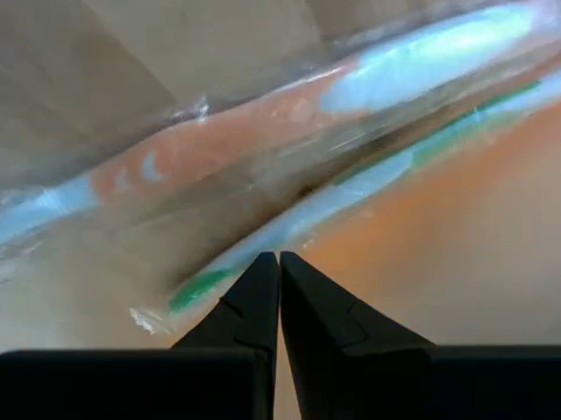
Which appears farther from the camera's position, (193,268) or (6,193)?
(193,268)

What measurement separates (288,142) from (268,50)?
0.89 inches

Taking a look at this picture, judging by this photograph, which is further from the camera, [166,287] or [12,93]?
[166,287]

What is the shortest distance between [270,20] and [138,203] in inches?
1.88

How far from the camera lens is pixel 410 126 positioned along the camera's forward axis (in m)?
0.107

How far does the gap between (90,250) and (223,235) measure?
35mm

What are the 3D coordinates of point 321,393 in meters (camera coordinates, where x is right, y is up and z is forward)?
(0.007, -0.033, 0.070)

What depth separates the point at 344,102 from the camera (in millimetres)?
89

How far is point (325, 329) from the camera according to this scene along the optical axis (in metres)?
0.066

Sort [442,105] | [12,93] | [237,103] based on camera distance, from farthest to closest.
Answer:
[442,105]
[237,103]
[12,93]

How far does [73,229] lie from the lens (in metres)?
0.081

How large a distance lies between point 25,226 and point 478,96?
0.385 ft

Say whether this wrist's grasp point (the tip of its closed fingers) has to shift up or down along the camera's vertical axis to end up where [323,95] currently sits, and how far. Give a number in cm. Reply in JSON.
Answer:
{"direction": "up", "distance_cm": 4.3}

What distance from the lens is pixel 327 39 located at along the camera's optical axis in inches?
3.15

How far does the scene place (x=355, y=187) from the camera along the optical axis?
11.3cm

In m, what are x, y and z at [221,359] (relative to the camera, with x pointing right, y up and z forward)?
(-0.005, -0.014, 0.035)

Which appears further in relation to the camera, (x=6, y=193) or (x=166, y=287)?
(x=166, y=287)

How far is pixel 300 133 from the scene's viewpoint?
0.090 metres

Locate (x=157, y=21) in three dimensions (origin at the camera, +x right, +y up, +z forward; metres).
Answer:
(-0.021, 0.032, 0.062)

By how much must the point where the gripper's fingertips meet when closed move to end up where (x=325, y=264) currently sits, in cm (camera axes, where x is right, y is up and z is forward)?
(1.4, -0.2, 2.8)

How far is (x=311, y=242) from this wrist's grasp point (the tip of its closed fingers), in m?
0.017

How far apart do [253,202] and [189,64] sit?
0.043 m

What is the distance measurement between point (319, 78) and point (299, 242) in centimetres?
5.3

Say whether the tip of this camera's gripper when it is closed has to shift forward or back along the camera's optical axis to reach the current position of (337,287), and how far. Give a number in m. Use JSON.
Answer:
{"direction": "back", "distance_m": 0.026}

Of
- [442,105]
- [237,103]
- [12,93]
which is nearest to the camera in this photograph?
[12,93]

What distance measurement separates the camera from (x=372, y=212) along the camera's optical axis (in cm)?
12.8

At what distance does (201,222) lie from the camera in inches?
3.93
